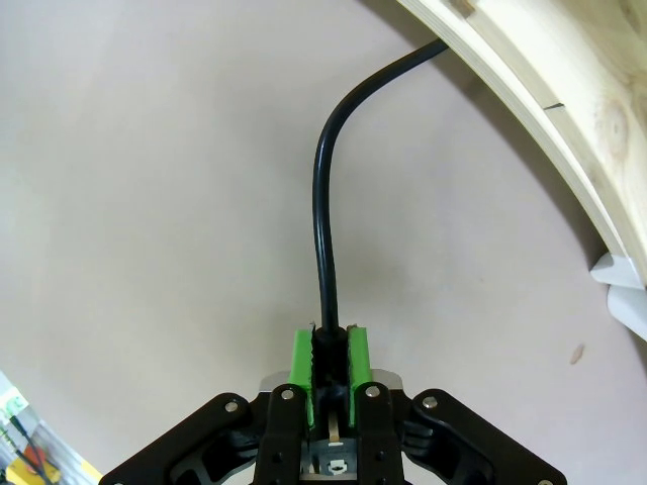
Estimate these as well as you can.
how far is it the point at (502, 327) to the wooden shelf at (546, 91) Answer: Around 14.4 cm.
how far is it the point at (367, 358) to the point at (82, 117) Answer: Around 21.5 cm.
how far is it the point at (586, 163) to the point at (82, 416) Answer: Around 36.3 cm.
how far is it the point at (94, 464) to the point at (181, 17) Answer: Around 35.1 cm.
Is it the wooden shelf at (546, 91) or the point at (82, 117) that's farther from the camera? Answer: Probably the point at (82, 117).
